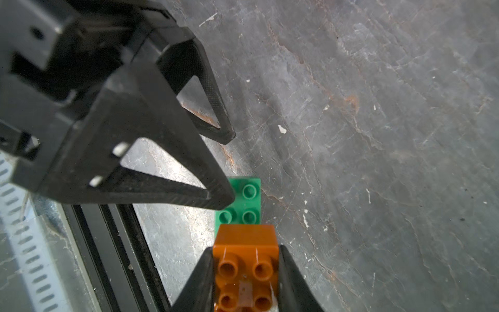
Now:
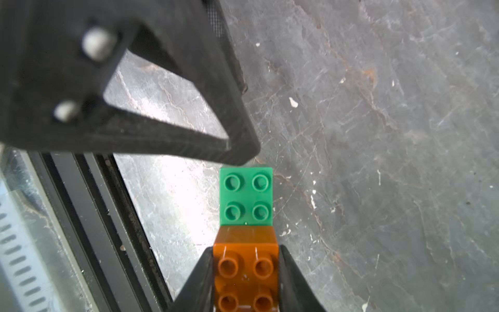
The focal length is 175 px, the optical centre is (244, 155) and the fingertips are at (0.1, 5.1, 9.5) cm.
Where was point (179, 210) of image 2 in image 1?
[181, 230]
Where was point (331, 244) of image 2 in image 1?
[326, 263]
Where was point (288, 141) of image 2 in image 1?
[279, 164]
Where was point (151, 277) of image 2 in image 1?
[156, 295]
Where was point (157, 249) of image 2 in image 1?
[161, 268]
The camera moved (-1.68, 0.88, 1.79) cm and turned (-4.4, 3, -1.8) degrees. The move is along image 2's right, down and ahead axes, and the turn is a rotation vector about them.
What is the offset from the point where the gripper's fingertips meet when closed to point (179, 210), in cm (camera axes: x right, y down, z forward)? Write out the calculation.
Match in image 1: (181, 230)
Lens distortion: small
Corrected for the turn = (181, 230) rotated by (4.4, -3, 1.8) degrees = (170, 214)
Disparity in x = 170 − 179 = -9 px, too small to triangulate
Estimated depth ≈ 18.0 cm
Right of the camera ≈ -6.7 cm
Down from the camera ≈ 5.3 cm
From the fingertips = (right, down, depth) − fingertips = (-6.7, 5.3, 18.0) − (0.1, 5.1, 9.5) = (-6.8, 0.2, 8.5) cm
Between the fingers? no
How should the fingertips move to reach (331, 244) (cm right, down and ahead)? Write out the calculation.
Match in image 1: (326, 263)
Lens distortion: small
Corrected for the turn = (326, 263) rotated by (4.4, -3, 1.8) degrees = (309, 245)
Disparity in x = 309 − 331 = -22 px
Pixels from centre = 309 − 244 = 65 px
Depth = (focal length × move right − pixels from centre × move ahead) ÷ disparity = (175 × (-1.68) − 65 × 1.79) ÷ (-22) = (-294 − 116.35) ÷ (-22) = -410.35 ÷ (-22) = 18.7 cm
Right of the camera ≈ 9.3 cm
Down from the camera ≈ 8.9 cm
From the fingertips = (right, down, depth) − fingertips = (9.3, 8.9, 18.7) − (0.1, 5.1, 9.5) = (9.2, 3.8, 9.2) cm
Between the fingers? no
